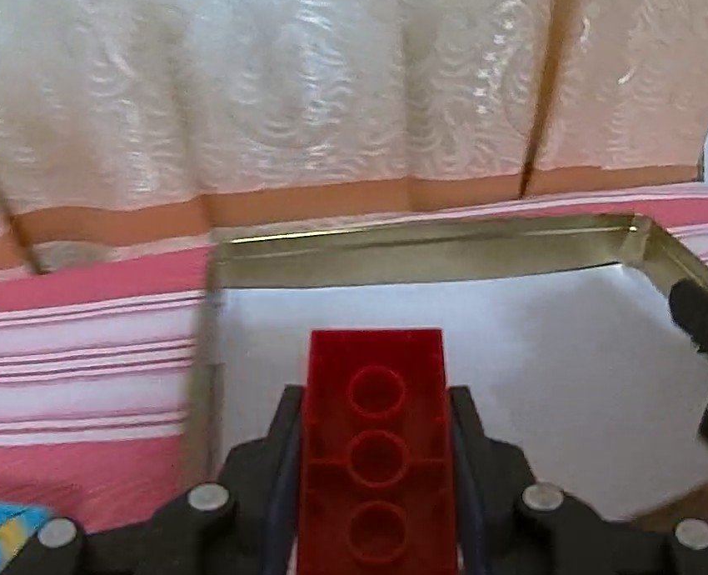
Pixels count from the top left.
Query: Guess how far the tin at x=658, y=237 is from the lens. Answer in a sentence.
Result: The tin at x=658, y=237 sits about 0.295 meters away.
